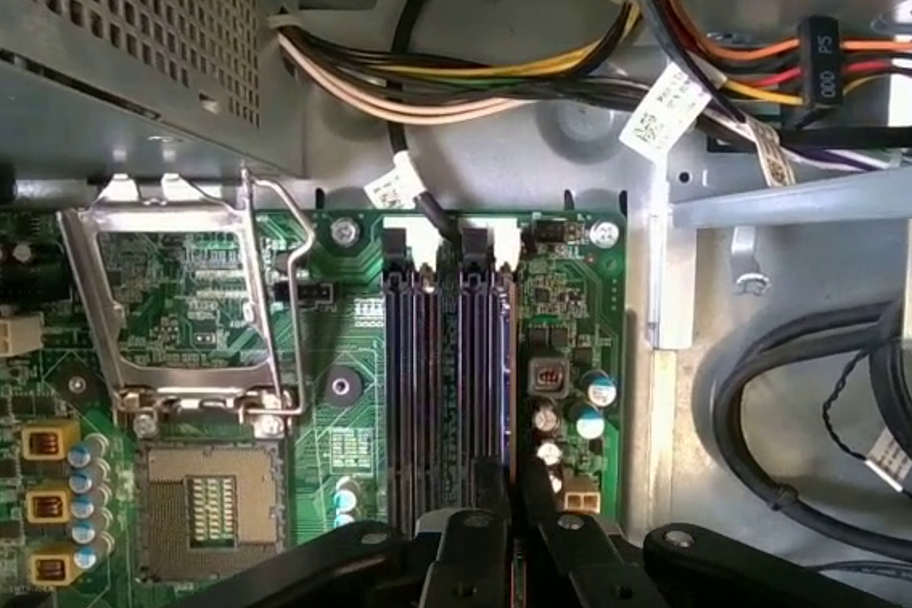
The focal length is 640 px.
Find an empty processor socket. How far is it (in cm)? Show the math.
Position in the image: (209, 507)
Endpoints: (140, 513), (280, 513)
Size in the image = 280 - 140 = 140 px
True size ~ 4.0 cm
Depth = focal length * true size / size in the image = 640 * 4.0 / 140 = 18.3 cm
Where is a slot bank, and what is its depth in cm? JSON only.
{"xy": [451, 377], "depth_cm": 16.5}
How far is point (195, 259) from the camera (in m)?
0.175
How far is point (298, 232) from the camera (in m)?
0.170
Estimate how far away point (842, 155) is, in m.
0.170
